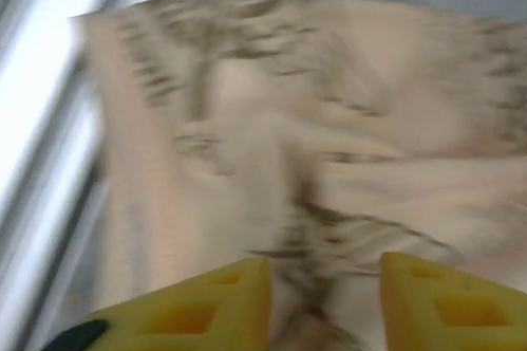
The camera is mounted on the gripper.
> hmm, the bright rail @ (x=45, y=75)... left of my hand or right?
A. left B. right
A. left
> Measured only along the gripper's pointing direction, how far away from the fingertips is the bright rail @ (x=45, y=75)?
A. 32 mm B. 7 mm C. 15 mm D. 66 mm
D. 66 mm
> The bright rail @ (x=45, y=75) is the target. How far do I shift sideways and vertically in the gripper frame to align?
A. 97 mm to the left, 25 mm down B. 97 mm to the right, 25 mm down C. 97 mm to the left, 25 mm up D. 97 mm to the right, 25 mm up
C. 97 mm to the left, 25 mm up
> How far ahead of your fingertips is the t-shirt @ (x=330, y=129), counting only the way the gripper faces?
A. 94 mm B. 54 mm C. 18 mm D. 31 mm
A. 94 mm
